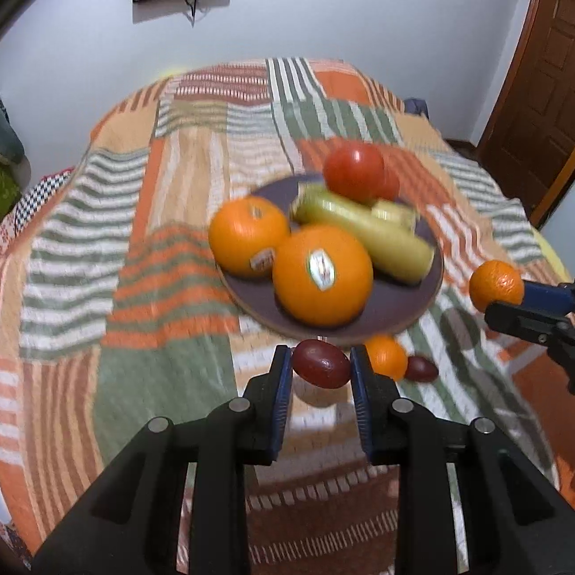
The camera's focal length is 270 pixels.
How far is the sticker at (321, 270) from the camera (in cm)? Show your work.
Actual size ≈ 2.2 cm
Edges: (312, 252), (330, 287)
Size in the image = √((330 − 312)² + (287 − 252)²) = 39 px
Depth = focal length × actual size / size in the image = 270 × 2.2 / 39 = 15.2 cm
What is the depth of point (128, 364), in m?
0.148
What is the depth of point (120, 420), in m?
0.121
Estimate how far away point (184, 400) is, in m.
0.142
